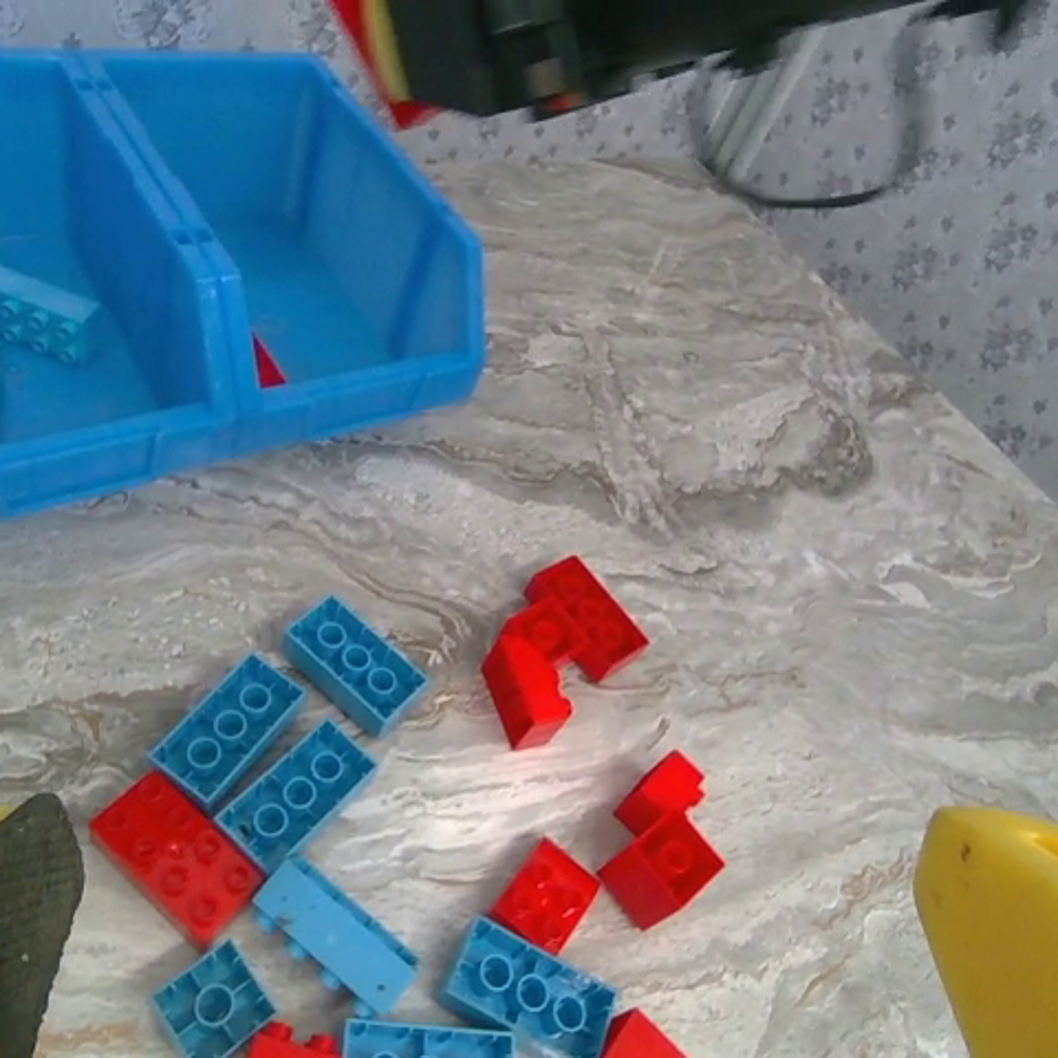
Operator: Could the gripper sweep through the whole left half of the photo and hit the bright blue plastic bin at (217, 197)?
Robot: yes
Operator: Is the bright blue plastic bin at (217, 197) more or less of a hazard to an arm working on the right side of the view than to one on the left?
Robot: less
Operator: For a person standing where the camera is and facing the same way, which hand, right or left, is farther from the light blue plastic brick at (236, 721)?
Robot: right
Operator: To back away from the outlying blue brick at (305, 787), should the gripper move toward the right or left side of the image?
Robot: right
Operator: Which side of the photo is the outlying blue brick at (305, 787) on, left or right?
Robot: left
